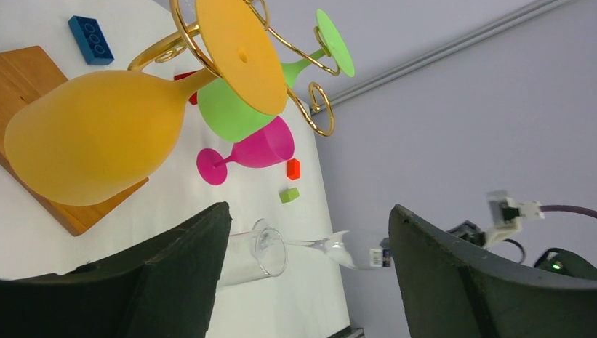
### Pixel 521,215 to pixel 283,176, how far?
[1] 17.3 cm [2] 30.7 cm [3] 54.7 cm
3

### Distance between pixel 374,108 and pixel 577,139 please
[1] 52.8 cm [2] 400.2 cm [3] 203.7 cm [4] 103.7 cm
1

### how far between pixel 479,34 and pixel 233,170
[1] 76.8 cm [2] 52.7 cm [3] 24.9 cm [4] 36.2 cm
1

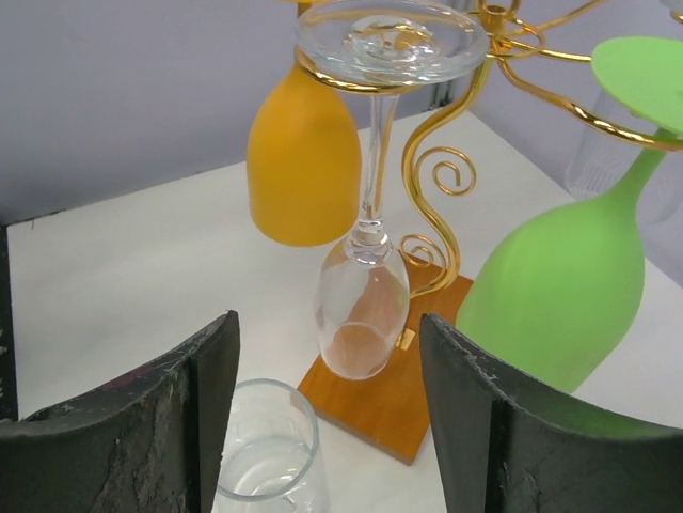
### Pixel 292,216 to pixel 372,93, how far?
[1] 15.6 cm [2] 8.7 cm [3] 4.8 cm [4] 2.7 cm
1

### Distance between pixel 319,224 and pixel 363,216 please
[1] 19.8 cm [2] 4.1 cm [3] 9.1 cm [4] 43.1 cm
3

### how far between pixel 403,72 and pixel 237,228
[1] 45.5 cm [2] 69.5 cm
1

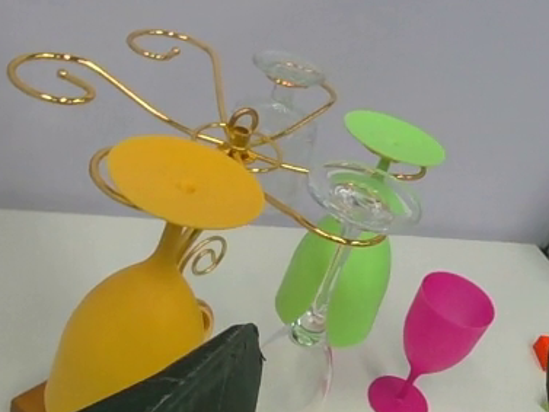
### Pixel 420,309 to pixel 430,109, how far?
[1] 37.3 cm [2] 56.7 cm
1

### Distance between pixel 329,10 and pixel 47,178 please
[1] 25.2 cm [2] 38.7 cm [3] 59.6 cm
2

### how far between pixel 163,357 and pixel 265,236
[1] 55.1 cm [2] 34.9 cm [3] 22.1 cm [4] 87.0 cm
1

